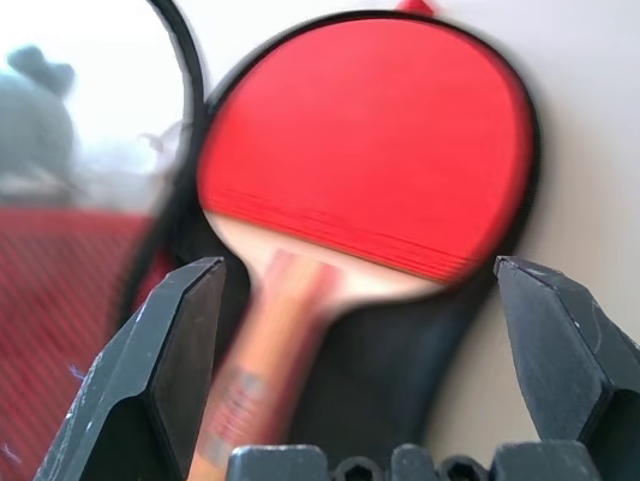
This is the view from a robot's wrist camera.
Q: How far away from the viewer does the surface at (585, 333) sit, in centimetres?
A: 8.7 cm
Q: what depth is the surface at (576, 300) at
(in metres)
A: 0.095 m
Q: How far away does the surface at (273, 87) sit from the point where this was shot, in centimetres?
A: 26.5 cm
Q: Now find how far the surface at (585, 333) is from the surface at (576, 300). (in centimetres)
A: 1.0 cm
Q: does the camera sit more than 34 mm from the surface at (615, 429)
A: yes
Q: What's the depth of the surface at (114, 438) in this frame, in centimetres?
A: 7.4 cm
